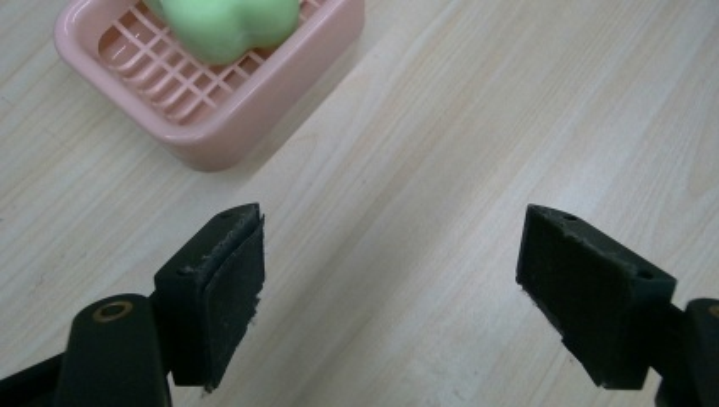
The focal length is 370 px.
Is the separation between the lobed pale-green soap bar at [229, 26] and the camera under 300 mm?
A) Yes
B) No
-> A
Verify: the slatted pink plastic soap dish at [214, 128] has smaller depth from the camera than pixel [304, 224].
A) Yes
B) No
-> A
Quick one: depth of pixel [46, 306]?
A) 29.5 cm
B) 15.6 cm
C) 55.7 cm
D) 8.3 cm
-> B
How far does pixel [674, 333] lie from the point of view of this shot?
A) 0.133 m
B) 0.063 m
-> B
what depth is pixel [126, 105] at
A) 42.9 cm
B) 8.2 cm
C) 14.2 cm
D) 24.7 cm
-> C
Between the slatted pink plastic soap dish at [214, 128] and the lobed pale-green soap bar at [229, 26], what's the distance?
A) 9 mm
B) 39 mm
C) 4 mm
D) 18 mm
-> B
